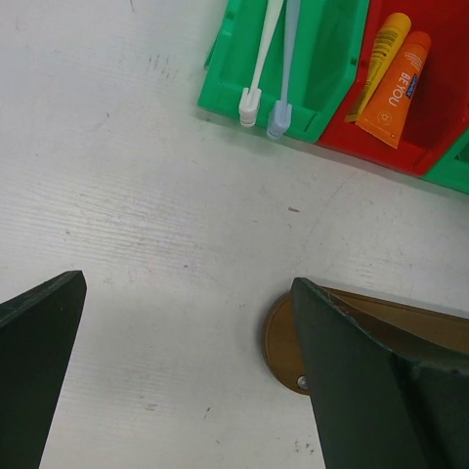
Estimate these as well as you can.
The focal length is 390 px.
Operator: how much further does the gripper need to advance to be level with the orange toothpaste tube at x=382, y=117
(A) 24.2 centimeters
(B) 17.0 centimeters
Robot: A
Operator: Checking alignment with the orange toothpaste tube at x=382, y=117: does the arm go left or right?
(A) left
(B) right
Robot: B
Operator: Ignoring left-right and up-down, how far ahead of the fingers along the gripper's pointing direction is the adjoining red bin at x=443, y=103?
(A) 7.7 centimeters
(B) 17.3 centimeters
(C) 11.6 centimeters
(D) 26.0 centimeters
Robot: D
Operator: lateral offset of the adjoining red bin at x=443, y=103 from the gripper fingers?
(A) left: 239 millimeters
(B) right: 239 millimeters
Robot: B
